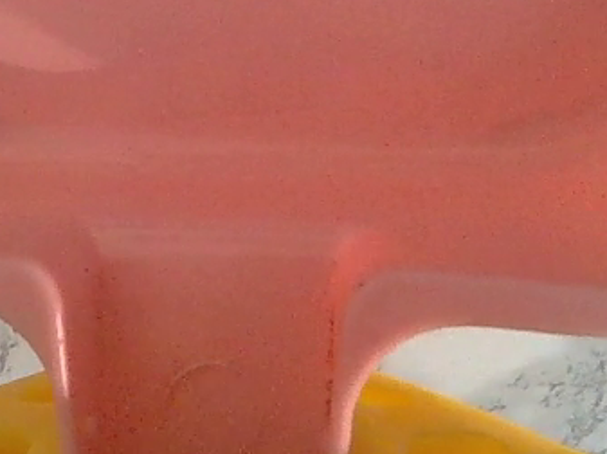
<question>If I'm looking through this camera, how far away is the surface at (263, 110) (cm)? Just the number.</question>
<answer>8.7</answer>
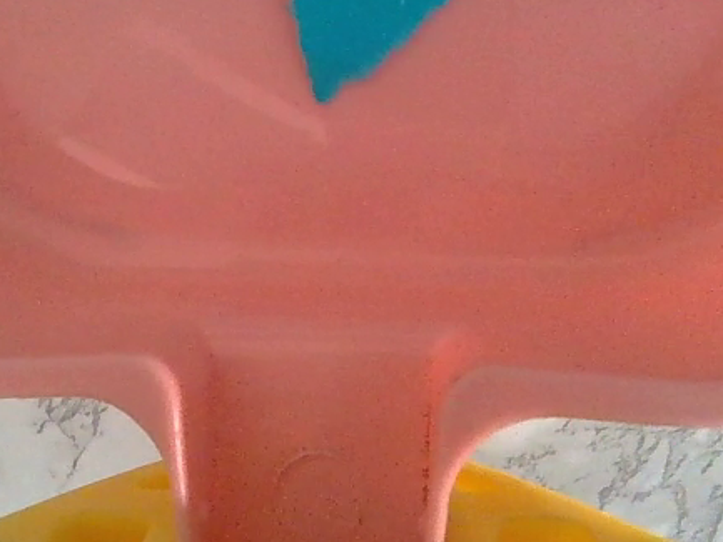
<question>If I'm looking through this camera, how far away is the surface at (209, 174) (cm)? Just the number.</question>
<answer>9.5</answer>
